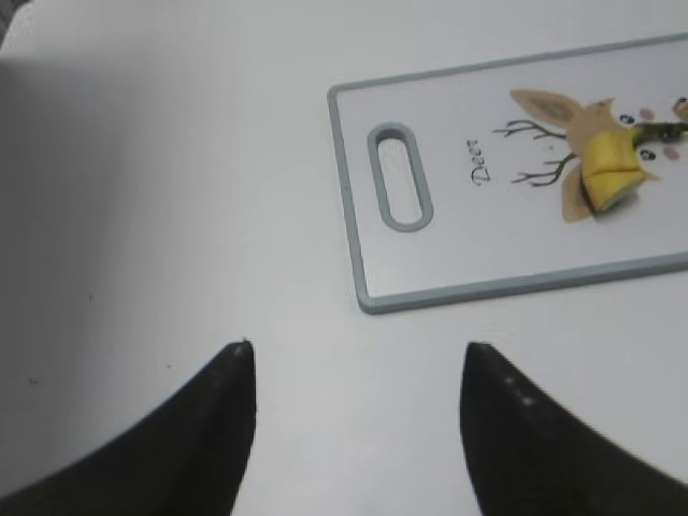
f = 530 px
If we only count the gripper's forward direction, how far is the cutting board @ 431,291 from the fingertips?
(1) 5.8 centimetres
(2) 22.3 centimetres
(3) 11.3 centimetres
2
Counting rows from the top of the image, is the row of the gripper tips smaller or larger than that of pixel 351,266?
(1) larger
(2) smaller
1
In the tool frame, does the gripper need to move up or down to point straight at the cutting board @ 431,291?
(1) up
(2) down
2
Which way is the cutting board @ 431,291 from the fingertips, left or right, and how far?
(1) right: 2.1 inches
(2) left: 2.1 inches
1
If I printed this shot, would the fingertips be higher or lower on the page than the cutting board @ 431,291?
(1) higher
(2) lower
2
